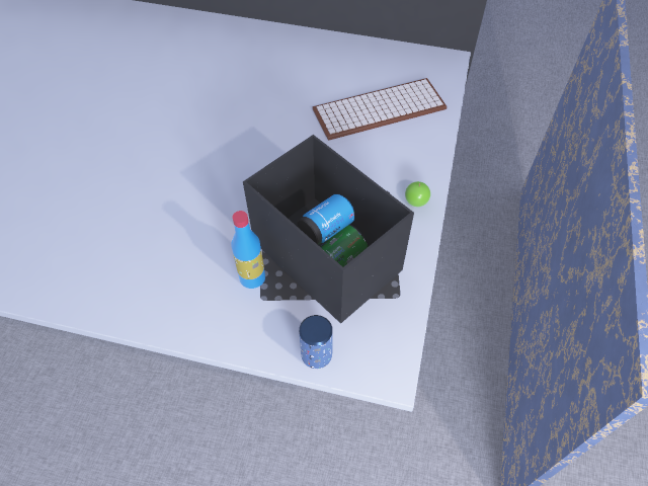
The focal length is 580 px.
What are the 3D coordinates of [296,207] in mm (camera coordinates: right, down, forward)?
(-68, -88, 1432)

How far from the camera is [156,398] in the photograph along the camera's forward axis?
1.808 metres

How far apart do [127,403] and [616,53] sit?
5.426 feet

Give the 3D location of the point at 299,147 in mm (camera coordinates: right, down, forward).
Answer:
(-54, -209, 1279)

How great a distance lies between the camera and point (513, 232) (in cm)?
215.7

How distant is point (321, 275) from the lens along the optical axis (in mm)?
1195

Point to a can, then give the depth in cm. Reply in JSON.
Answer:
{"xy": [316, 341], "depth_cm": 112.1}

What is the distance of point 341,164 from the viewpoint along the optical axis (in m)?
1.269

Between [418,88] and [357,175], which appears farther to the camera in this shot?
[418,88]

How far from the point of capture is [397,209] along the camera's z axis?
3.946 feet

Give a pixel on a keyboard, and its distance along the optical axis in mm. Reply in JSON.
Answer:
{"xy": [378, 108], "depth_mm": 1634}

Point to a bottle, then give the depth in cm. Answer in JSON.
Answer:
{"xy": [247, 252], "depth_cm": 121.1}

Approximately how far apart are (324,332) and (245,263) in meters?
0.238

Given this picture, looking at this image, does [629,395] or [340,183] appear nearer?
[629,395]

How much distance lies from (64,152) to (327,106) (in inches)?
28.34

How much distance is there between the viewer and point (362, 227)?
136.6 cm

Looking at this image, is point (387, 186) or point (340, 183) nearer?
point (340, 183)

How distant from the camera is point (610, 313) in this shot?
1.079m

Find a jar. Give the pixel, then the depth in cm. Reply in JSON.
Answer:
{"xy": [327, 219], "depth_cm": 119.0}

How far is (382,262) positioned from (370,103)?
1.990 feet

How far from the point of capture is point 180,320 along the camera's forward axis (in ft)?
4.213
